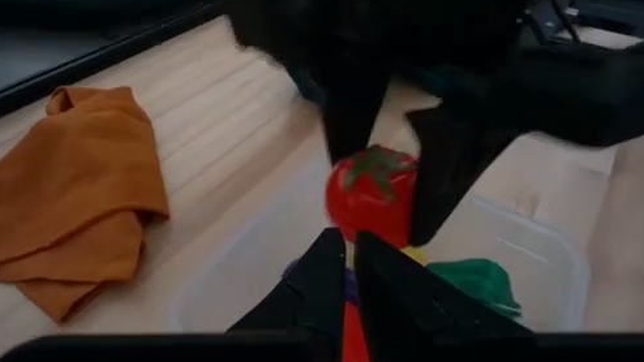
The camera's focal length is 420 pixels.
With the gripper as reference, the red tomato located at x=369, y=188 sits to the right.
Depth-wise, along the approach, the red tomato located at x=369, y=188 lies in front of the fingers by 9.1cm.
